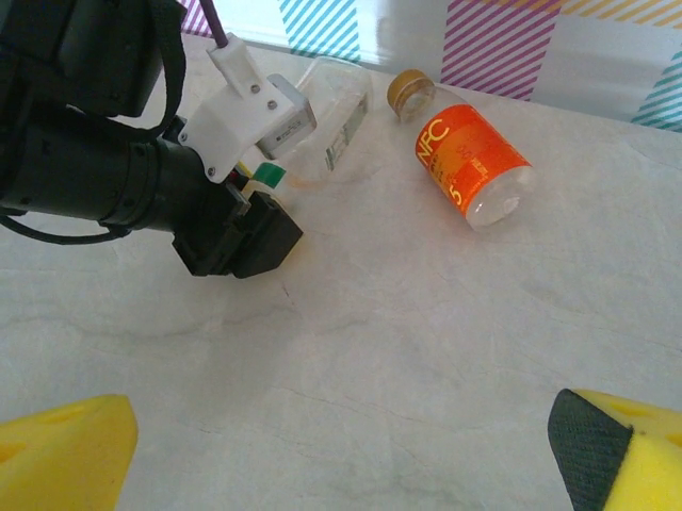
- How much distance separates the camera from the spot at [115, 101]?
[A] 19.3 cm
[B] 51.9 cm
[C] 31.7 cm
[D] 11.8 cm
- A
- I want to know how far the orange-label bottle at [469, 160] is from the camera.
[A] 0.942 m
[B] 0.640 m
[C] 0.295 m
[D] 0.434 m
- C
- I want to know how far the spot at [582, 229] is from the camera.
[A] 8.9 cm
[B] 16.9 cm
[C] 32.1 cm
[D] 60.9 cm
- C
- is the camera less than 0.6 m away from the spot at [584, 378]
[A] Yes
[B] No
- A
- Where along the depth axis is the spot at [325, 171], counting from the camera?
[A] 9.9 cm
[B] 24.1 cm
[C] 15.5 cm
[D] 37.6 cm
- D
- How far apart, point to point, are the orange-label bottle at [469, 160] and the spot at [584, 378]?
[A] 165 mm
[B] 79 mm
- A
